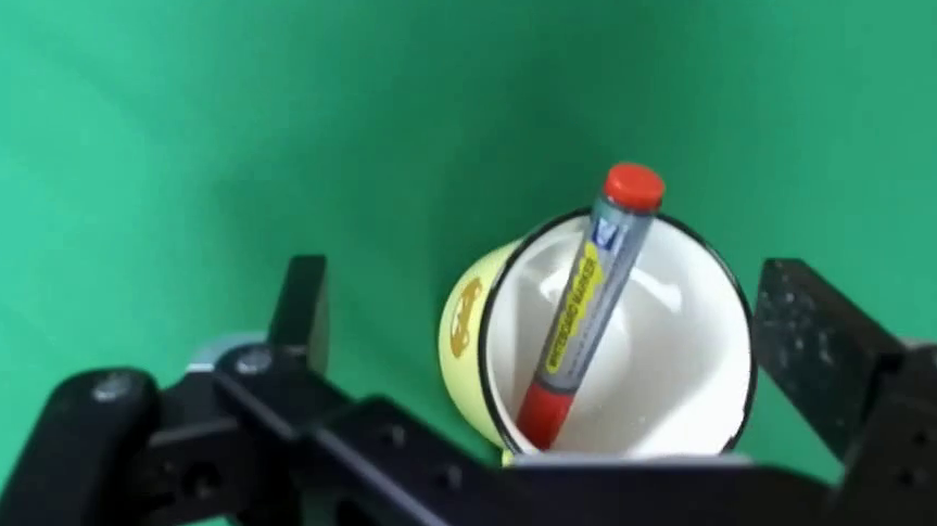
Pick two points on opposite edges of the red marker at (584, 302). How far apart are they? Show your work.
True size ≈ 1.7 cm
Edges: (564, 294), (612, 315)
Size in the image = √((612 - 564)² + (315 - 294)²) = 52 px
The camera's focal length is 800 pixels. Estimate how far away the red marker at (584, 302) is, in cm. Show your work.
Distance from the camera = focal length · true size / size in the image = 800 · 1.7 / 52 = 26.2 cm
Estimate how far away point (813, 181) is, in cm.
37.2
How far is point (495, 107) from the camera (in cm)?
35.1
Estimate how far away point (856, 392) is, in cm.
12.7
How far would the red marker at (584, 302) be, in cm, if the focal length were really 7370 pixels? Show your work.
Distance from the camera = focal length · true size / size in the image = 7370 · 1.7 / 52 = 240.9 cm
